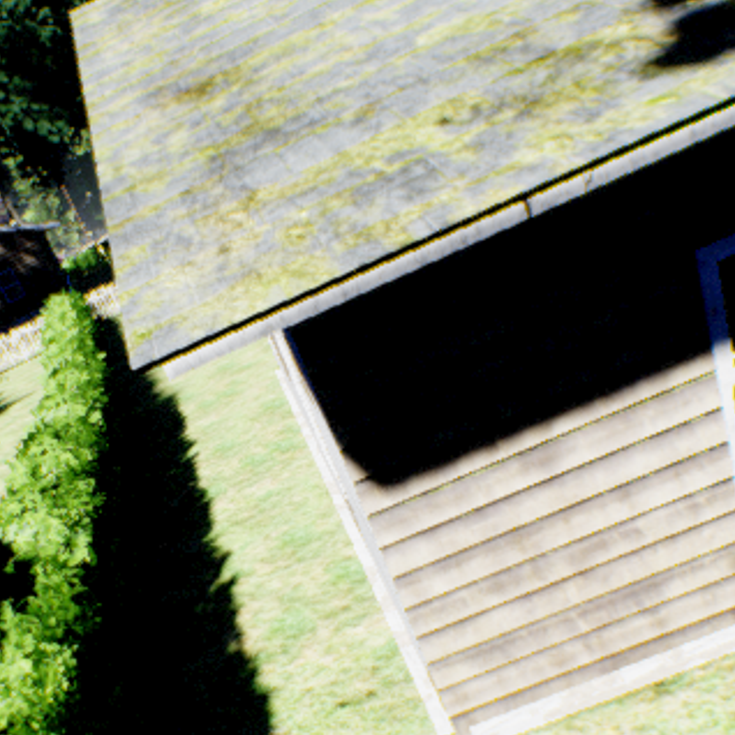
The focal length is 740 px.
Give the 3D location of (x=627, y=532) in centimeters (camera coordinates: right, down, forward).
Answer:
(154, 104, 472)

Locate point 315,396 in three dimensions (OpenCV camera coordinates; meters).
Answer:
(-0.32, 0.18, 4.25)

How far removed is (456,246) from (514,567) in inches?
100

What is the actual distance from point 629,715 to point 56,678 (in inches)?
147

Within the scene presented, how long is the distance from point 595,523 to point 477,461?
888 millimetres

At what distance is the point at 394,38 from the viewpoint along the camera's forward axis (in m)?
4.16

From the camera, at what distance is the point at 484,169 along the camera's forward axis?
282 centimetres

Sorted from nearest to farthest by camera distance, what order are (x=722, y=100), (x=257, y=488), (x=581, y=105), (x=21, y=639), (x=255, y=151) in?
(x=722, y=100) < (x=581, y=105) < (x=255, y=151) < (x=21, y=639) < (x=257, y=488)

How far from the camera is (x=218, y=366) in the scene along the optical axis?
17083 mm

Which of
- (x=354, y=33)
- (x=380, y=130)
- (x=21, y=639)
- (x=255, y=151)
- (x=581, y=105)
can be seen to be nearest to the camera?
(x=581, y=105)

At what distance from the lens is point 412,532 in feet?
14.4

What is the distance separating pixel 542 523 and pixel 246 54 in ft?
11.0

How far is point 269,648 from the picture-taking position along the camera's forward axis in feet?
21.7

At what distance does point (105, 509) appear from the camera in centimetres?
856

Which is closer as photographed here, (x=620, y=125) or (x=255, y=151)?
(x=620, y=125)

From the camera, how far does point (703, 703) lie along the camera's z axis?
4.78 metres

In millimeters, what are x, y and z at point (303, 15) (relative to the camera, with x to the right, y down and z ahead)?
(-449, -2143, 5022)

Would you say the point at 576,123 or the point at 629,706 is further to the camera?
the point at 629,706

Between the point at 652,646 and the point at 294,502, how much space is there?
5.10 metres

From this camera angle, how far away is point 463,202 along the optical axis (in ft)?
8.83

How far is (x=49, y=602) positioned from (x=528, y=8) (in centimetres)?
489

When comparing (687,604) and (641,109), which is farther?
(687,604)

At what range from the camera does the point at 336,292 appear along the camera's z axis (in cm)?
268
